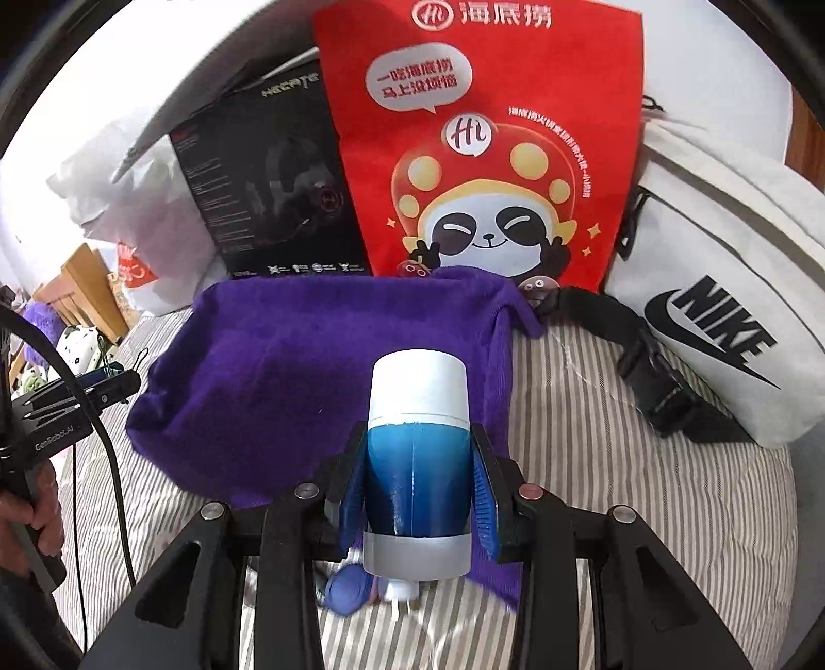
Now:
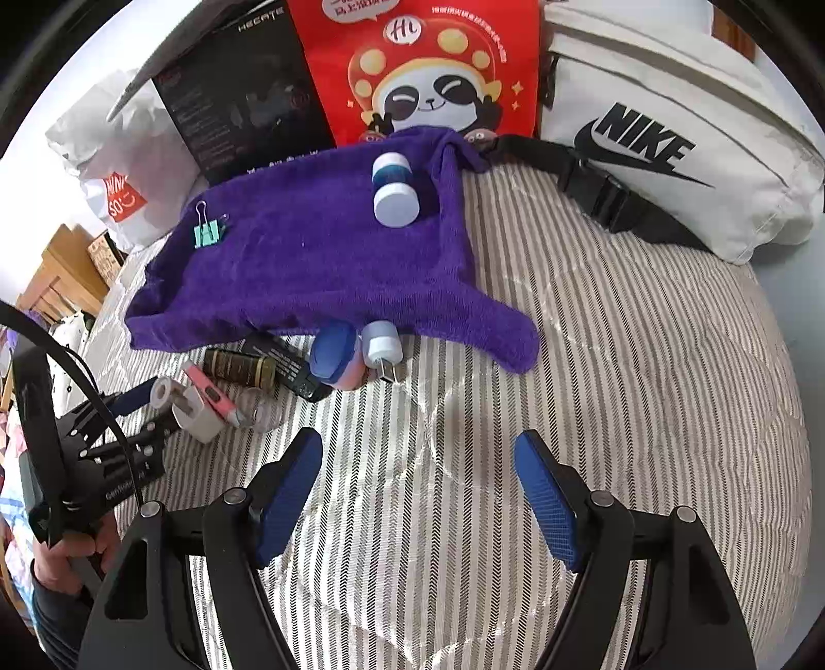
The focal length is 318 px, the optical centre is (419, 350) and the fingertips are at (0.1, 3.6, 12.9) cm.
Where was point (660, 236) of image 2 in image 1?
[710, 437]
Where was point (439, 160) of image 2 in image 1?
[491, 325]
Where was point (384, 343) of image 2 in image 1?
[403, 589]
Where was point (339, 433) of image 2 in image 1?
[347, 641]
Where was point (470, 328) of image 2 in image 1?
[491, 576]
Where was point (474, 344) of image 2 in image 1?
[492, 589]
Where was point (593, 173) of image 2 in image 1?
[663, 374]
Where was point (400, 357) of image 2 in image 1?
[416, 595]
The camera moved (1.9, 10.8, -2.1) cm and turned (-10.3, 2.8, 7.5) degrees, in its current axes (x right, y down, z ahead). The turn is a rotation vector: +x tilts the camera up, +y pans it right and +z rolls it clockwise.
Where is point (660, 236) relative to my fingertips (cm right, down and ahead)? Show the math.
Same point in image 1: (710, 437)
Lens distortion: too large to triangulate
Estimated depth: about 20.7 cm
Right of the camera: about 21.4 cm
Down from the camera: about -10.1 cm
From the fingertips = (right, down, depth) - fingertips = (21.4, -10.1, 20.7) - (0.1, 3.6, 12.9) = (21.3, -13.7, 7.8) cm
Would closing now pinch that exact spot? no
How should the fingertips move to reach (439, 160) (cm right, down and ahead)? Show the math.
Same point in image 1: (491, 325)
Lens distortion: too large to triangulate
Estimated depth: about 25.6 cm
Right of the camera: about 1.9 cm
Down from the camera: about -17.6 cm
From the fingertips = (right, down, depth) - fingertips = (1.9, -17.6, 25.6) - (0.1, 3.6, 12.9) = (1.8, -21.2, 12.7) cm
Would closing now pinch that exact spot? no
